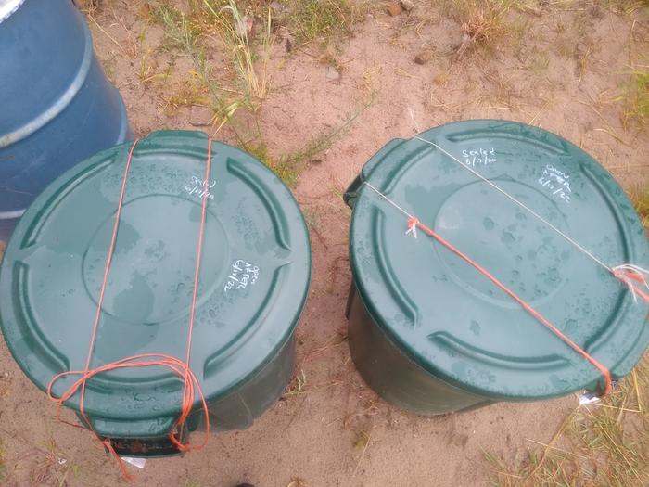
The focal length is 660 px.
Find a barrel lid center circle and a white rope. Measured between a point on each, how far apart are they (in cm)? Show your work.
Barrel lid center circle: pixel (155, 260), depth: about 121.4 cm
White rope: pixel (520, 204), depth: about 129.8 cm
Offset in the image plane: about 70.4 cm
Depth offset = 129.8 - 121.4 = 8.4 cm
Distance = sqrt(offset in the image plane^2 + depth offset^2) = sqrt(70.4^2 + 8.4^2) = 70.9 cm
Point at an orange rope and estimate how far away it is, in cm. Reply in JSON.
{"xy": [142, 358], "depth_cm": 114.9}
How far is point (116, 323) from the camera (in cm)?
117.4
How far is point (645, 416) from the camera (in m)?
1.792
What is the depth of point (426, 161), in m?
1.352
